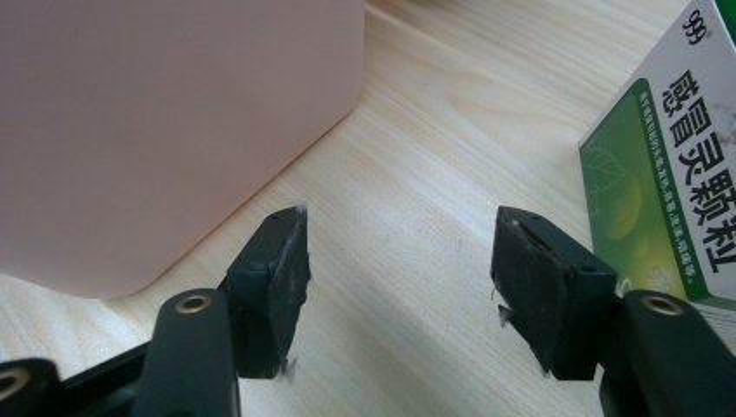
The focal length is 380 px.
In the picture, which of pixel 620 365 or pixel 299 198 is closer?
pixel 620 365

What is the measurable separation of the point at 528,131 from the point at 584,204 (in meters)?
0.04

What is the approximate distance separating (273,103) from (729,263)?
0.450 ft

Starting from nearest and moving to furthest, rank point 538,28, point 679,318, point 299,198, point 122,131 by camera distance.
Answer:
point 679,318, point 122,131, point 299,198, point 538,28

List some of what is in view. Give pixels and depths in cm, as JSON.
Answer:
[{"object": "carton", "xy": [667, 148], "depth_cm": 11.6}, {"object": "box wall", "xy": [164, 112], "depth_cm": 10.1}]

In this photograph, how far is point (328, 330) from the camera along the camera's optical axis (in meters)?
0.14

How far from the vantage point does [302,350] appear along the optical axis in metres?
0.13

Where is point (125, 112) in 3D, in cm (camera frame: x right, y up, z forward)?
(-6.0, 2.4, 9.3)

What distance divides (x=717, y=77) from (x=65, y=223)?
0.18 metres

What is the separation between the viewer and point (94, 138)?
0.09 metres

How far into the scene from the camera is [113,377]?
6.1 centimetres

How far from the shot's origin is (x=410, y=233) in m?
0.15

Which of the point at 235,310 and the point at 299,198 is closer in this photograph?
the point at 235,310

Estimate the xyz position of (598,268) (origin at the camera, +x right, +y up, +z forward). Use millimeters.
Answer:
(43, -11, 70)

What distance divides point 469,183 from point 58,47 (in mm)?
141

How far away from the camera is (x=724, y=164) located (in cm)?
9.6

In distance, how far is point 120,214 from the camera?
11.1 centimetres

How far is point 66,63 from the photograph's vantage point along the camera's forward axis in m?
0.08
